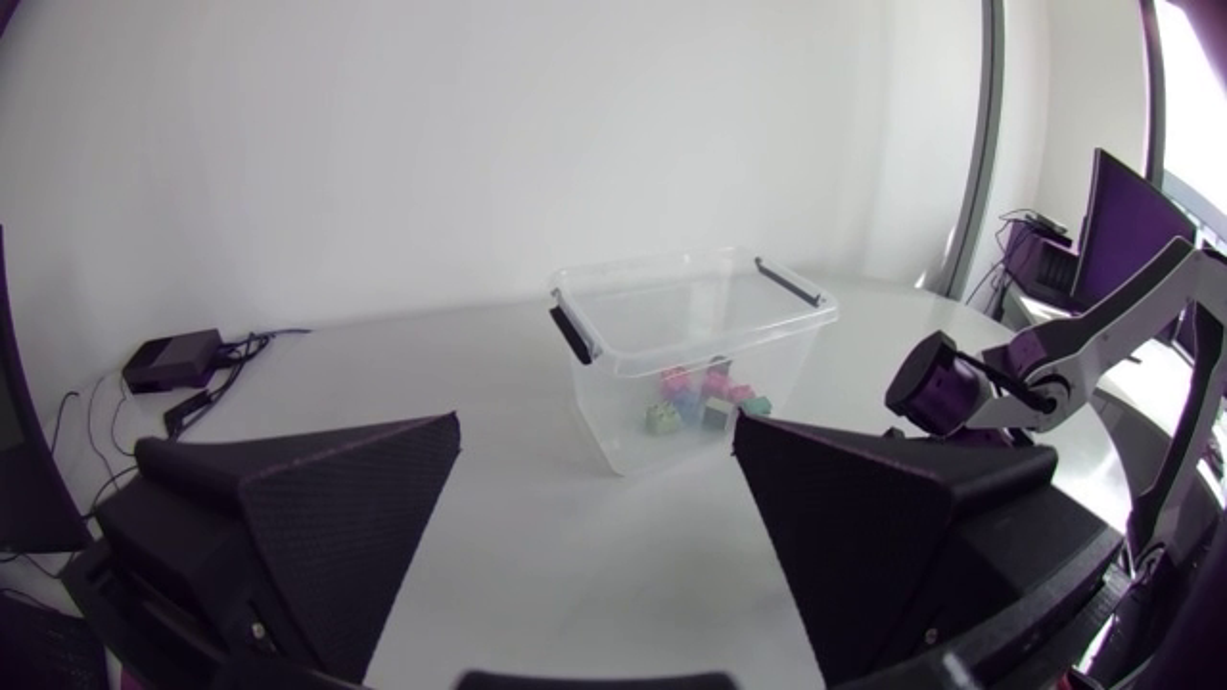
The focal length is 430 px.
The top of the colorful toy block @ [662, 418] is 96 millimetres above the table.
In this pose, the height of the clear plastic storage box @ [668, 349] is 178 millimetres.
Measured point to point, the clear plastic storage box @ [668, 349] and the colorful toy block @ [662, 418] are 99 millimetres apart.
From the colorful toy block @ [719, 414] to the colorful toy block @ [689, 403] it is 62 millimetres.
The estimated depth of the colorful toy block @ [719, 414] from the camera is 455 millimetres.
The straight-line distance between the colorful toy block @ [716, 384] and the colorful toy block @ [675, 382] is 51 millimetres.
